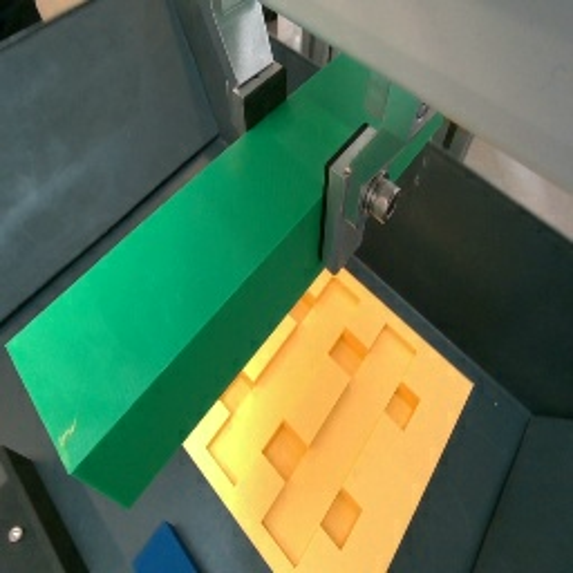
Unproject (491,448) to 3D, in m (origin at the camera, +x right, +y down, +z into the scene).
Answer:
(0.233, 0.135, 0.381)

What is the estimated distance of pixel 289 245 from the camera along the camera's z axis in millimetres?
110

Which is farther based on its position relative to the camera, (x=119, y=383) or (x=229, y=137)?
(x=229, y=137)

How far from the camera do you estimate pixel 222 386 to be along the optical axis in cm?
11.8

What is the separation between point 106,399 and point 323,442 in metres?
0.288

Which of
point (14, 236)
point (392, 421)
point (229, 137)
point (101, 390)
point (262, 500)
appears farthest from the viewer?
point (229, 137)

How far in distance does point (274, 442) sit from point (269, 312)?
25.9 centimetres

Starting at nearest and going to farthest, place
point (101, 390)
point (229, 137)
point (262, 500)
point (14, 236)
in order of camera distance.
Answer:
point (101, 390) → point (262, 500) → point (14, 236) → point (229, 137)

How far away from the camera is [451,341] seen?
43.4 centimetres

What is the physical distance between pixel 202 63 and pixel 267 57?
18.70 inches

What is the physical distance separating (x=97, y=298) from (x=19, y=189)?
460 mm

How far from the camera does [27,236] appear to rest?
44.8 cm

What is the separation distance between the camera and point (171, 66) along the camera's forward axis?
54.1 centimetres

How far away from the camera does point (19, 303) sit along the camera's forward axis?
44.5 centimetres

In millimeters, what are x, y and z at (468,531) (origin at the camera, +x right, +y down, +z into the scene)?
(190, 186, 349)

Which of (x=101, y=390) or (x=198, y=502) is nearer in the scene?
(x=101, y=390)

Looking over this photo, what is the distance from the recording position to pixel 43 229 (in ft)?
1.503

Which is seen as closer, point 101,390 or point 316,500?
point 101,390

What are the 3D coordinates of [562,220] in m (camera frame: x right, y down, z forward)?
(0.372, -0.065, 0.455)

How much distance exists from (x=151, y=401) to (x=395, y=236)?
38.0 cm

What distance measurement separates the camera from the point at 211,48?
506 mm

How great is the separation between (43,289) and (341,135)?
48.1cm

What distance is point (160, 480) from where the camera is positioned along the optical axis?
366mm
